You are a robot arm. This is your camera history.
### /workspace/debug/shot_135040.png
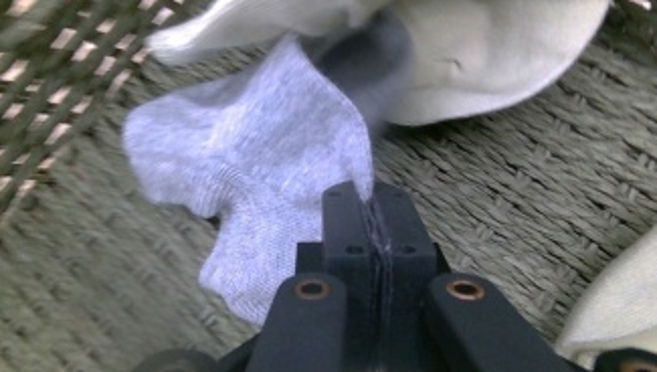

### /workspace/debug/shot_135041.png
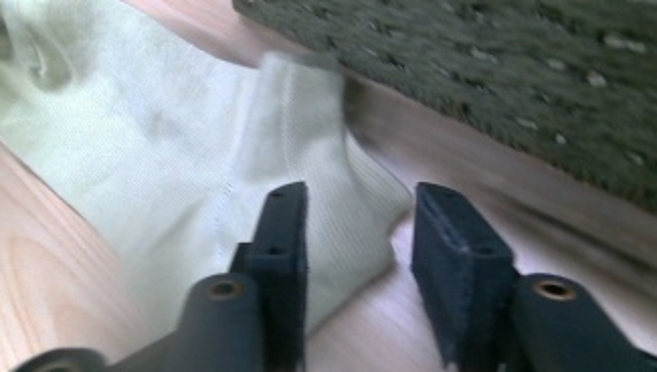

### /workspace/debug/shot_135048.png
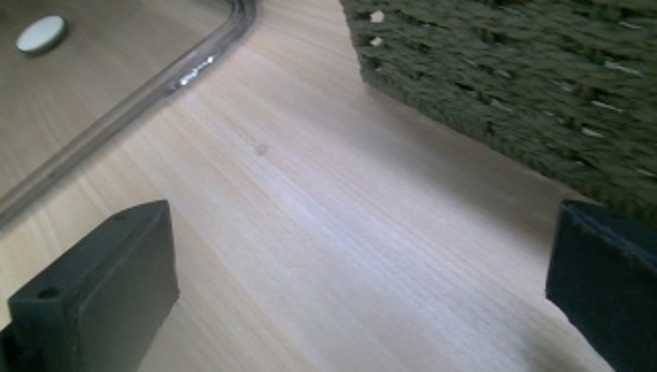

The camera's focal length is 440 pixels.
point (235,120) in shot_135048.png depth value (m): 0.20
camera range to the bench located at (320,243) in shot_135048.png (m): 0.15
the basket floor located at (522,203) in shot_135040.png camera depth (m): 0.14
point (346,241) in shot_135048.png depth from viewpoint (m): 0.15
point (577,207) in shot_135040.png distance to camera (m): 0.13
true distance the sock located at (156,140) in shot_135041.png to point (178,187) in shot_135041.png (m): 0.03
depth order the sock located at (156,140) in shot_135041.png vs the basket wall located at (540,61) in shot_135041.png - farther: sock
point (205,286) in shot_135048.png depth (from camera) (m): 0.15
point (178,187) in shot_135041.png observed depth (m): 0.14
